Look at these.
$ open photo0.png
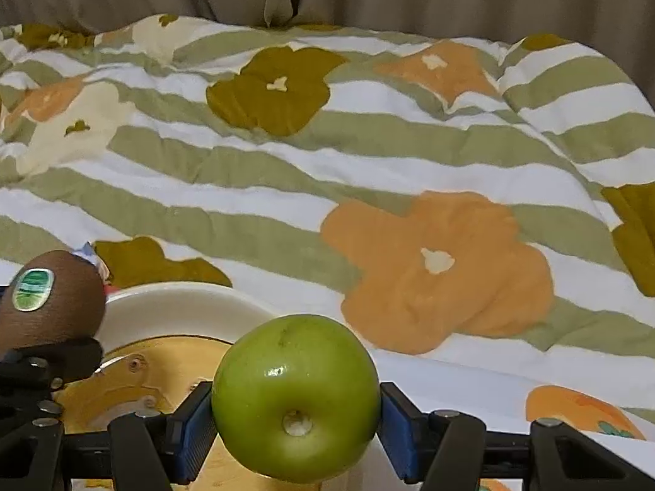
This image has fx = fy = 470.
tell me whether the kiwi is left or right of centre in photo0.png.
Left
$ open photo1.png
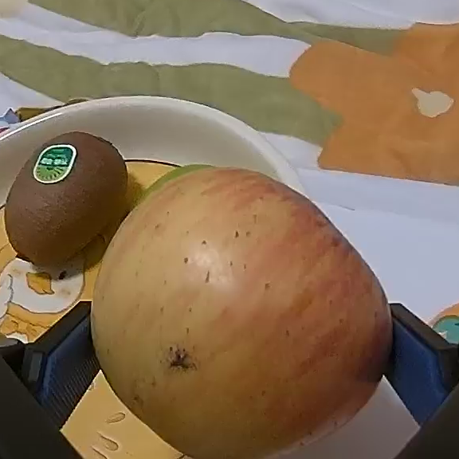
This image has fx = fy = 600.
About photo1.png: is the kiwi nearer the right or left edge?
Left
